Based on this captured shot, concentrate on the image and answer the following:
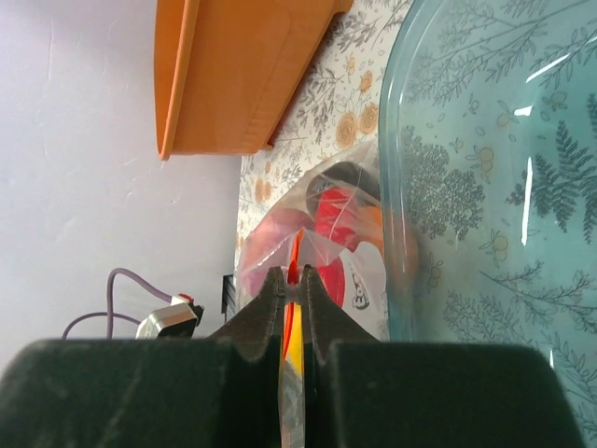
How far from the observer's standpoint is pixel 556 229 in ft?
0.678

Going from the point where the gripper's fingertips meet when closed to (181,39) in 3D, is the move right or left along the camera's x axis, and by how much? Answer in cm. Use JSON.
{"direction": "left", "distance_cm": 11.2}

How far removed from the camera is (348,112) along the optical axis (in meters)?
0.394

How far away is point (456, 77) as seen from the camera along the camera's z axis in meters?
0.268

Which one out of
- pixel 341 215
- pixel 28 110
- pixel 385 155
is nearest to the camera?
pixel 385 155

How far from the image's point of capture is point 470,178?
0.258m

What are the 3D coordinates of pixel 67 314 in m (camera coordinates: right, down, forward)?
(-0.453, 0.168, 0.711)

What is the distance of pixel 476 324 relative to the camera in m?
0.255

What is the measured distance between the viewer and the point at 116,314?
749mm

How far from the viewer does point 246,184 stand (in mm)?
712

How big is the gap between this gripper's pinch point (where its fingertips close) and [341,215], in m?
0.112

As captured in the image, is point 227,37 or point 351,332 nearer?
point 351,332

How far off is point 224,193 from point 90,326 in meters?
0.382

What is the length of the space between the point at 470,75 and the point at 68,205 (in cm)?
67.9

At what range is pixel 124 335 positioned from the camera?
0.771 meters

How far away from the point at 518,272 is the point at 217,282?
69.2 centimetres

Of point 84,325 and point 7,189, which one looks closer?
point 7,189

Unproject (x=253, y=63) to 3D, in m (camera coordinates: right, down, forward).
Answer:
(-0.051, -0.186, 0.411)

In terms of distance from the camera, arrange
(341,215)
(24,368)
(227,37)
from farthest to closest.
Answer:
1. (227,37)
2. (341,215)
3. (24,368)

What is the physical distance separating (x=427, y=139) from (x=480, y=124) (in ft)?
0.162

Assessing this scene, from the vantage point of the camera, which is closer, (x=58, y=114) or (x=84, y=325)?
(x=58, y=114)

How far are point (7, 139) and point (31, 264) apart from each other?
223 mm

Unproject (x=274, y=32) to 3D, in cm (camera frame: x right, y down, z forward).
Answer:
(-2.5, -20.6, 38.3)

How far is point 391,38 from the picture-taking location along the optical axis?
331mm

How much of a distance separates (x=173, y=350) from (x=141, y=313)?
825mm

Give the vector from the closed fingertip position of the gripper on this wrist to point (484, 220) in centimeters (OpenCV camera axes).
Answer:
(12.8, -2.4, 9.9)

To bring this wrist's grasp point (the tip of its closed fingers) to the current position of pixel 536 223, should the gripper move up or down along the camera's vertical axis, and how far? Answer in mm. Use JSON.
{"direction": "up", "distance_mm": 22}
